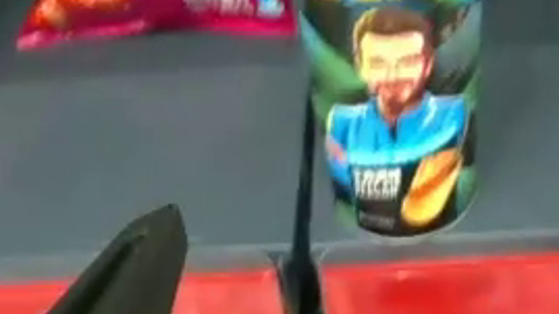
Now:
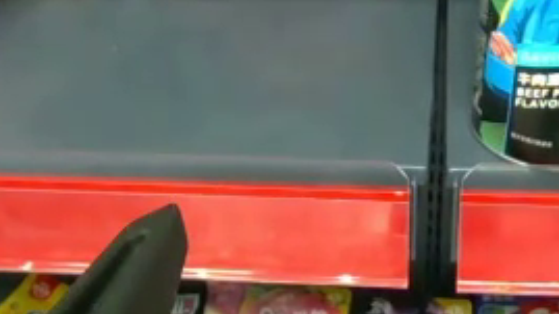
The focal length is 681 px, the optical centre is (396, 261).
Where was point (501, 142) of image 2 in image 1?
[354, 218]
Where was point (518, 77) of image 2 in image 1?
[352, 172]
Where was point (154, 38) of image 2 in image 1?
[48, 127]
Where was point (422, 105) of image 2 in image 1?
[291, 179]
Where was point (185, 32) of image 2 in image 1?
[77, 118]
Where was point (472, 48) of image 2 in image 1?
hidden
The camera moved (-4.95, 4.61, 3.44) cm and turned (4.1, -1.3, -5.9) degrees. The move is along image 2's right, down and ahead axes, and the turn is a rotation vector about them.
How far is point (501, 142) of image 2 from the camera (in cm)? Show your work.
Match in image 1: (354, 218)
Lens distortion: small
Corrected for the turn = (354, 218) rotated by (-4.1, 1.3, 5.9) degrees = (372, 263)
Shift in x = 372 − 501 = -129 px
Pixels from centre = 372 − 396 = -24 px
Depth = (focal length × move right − pixels from centre × move ahead) / shift = (681 × (-4.95) − (-24) × 3.44) / (-129) = (-3370.95 − (-82.56)) / (-129) = -3288.39 / (-129) = 25.5 cm
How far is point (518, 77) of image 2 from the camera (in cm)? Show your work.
Match in image 1: (352, 172)
Lens distortion: small
Corrected for the turn = (352, 172) rotated by (-4.1, 1.3, 5.9) degrees = (375, 218)
Shift in x = 375 − 518 = -143 px
Pixels from centre = 375 − 396 = -21 px
Depth = (focal length × move right − pixels from centre × move ahead) / shift = (681 × (-4.95) − (-21) × 3.44) / (-143) = (-3370.95 − (-72.24)) / (-143) = -3298.71 / (-143) = 23.1 cm
